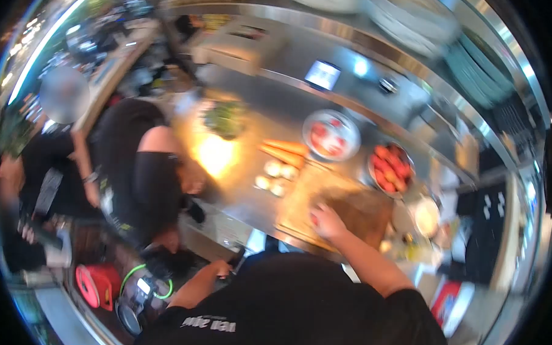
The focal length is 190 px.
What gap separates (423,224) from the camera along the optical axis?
0.557m

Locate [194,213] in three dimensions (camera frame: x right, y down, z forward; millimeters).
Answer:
(-659, 334, 1410)

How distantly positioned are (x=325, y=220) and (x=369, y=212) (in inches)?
8.94

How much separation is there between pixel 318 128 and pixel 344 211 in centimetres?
36.4

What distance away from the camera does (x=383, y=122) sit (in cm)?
56.5

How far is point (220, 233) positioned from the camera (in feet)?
4.644

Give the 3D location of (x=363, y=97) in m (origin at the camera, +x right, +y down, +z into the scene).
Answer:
(0.369, -0.315, 0.685)

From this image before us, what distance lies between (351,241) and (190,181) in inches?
25.40

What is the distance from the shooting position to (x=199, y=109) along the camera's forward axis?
2.533 ft

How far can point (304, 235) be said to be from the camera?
26.11 inches

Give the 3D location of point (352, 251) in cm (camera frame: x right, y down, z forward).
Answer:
(22.6, 23.3, 48.9)

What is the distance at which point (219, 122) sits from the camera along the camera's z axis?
29.33 inches

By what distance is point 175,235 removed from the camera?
25.52 inches

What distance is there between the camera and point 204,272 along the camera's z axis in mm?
586

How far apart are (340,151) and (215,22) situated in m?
0.820

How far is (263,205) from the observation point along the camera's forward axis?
778 millimetres
